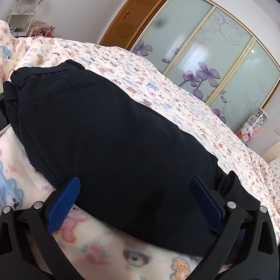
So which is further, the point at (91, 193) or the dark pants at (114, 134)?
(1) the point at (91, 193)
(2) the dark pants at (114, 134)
2

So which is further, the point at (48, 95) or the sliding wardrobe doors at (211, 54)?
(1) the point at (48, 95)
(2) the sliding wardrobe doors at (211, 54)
2

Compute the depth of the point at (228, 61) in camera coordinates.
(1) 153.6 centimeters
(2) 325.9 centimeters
1

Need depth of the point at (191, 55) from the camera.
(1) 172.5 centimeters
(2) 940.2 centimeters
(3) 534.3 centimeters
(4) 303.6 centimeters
1

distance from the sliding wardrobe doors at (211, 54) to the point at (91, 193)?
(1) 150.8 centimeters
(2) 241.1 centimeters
2

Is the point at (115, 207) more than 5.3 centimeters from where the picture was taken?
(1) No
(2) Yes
2

